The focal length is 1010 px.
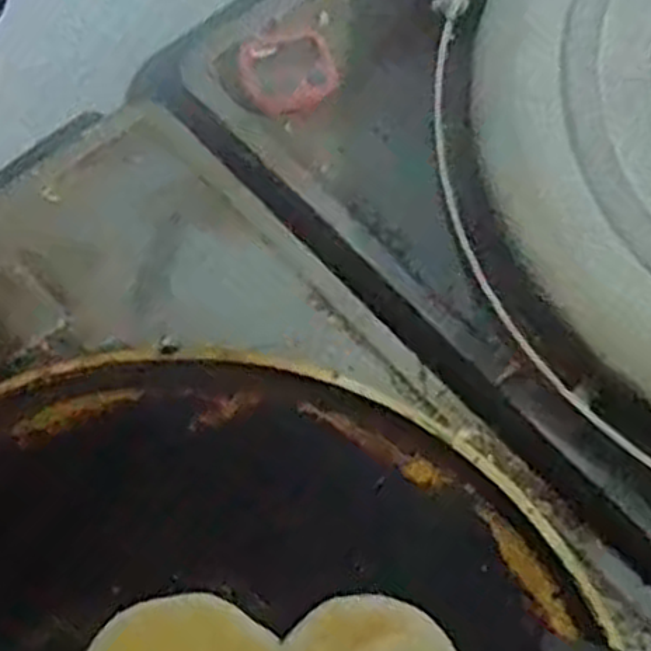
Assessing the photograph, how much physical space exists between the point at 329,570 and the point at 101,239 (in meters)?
0.307

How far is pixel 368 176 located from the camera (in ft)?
2.498

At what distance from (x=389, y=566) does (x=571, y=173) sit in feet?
0.893

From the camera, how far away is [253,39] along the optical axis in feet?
2.662

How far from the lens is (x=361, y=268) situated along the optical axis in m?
0.741

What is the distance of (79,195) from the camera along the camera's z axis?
78.6cm

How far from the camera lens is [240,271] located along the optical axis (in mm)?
746

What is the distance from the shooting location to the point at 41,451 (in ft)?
2.117

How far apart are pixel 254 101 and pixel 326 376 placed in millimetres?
258

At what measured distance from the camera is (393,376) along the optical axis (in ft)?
2.308

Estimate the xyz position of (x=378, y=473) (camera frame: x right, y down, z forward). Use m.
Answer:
(0.033, 0.094, 0.641)

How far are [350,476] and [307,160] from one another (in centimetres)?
25.9

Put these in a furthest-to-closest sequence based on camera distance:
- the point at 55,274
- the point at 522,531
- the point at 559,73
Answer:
1. the point at 55,274
2. the point at 559,73
3. the point at 522,531

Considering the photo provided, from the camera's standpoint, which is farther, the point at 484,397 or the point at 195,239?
the point at 195,239

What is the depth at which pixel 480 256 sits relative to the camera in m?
0.641

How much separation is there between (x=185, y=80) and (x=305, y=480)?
356mm

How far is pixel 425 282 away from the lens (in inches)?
28.69

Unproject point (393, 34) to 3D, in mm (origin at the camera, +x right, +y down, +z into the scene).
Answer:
(52, -223, 786)

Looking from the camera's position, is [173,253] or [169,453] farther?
[173,253]

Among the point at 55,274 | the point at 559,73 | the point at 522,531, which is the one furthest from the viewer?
the point at 55,274

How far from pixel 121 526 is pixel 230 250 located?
0.224 m

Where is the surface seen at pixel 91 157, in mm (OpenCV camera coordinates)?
(-183, -131, 804)
